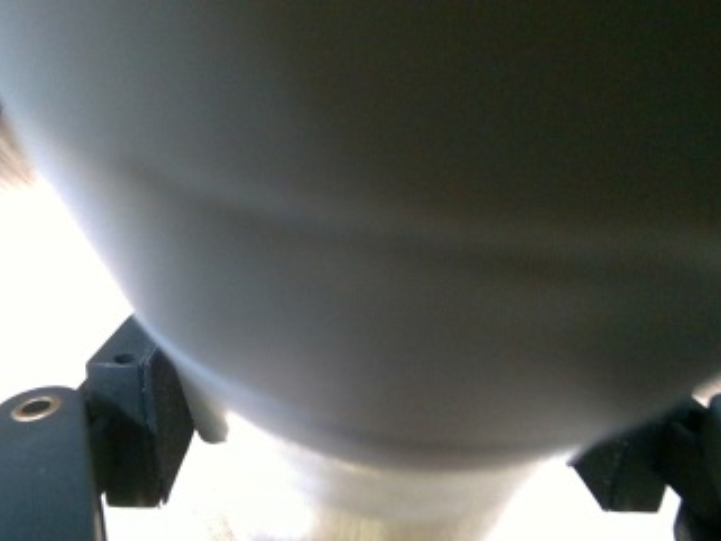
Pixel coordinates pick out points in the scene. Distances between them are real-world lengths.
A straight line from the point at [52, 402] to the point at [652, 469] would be 3.4 inches long.
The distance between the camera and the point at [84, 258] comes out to 5.7 inches.
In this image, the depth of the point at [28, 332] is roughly 5.1 inches.
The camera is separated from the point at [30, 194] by 6.1 inches.
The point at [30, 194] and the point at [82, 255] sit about 1.4 inches from each other.
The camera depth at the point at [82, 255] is 5.7 inches.
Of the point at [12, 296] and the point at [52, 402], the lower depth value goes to the point at [52, 402].
